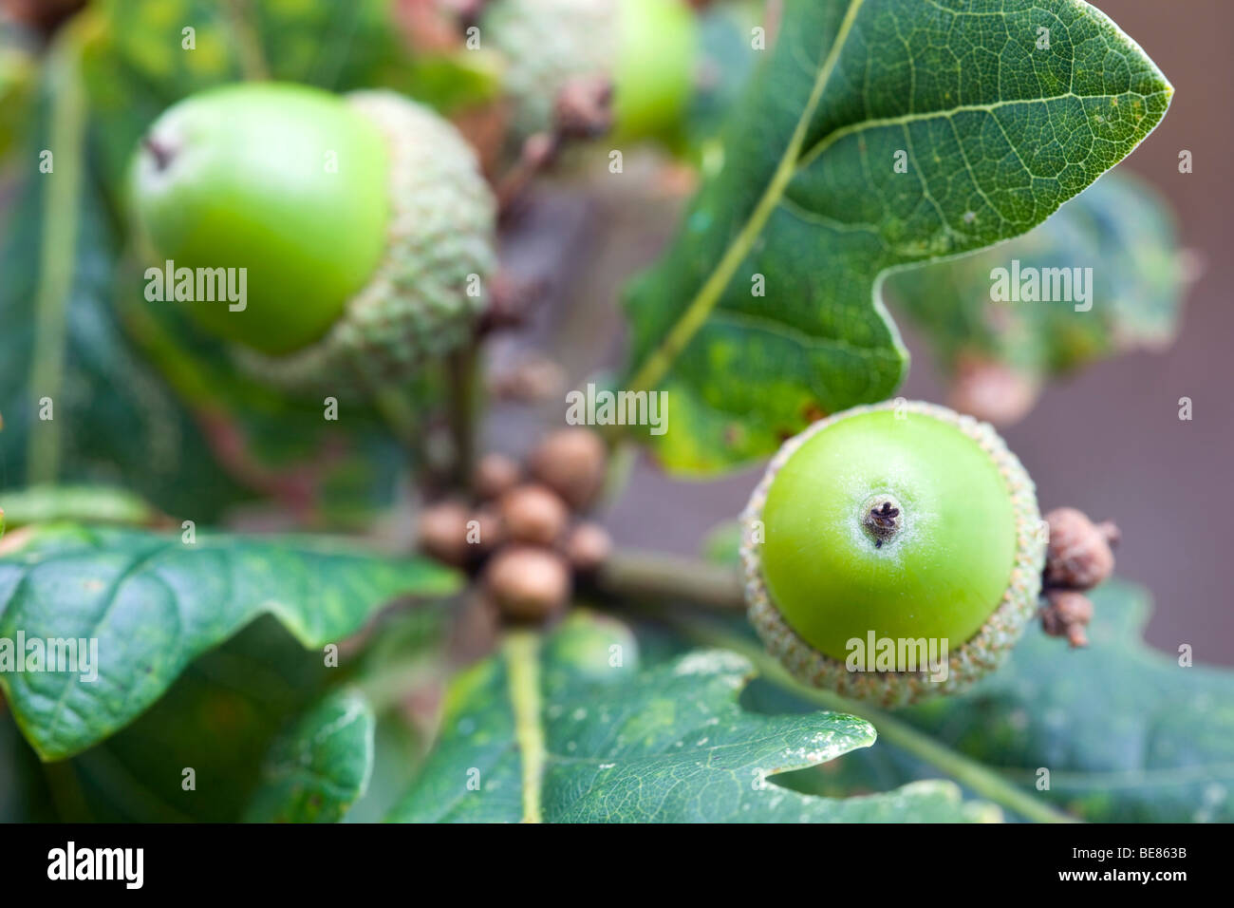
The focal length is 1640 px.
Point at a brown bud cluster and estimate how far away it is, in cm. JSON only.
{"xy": [526, 525], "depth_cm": 10.7}
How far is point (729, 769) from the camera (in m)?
0.080
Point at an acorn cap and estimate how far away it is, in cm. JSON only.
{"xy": [962, 655], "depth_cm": 8.4}
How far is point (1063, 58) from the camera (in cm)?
8.1
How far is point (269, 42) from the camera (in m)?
0.112
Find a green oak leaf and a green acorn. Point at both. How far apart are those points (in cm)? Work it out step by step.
Green oak leaf: pixel (638, 744), depth ≈ 8.7 cm
Green acorn: pixel (319, 229), depth ≈ 9.8 cm
Offset across the image ≈ 3.4 cm
Depth offset = 9.8 - 8.7 = 1.1 cm
Straight-line distance = sqrt(offset across the image^2 + depth offset^2) = sqrt(3.4^2 + 1.1^2) = 3.6 cm
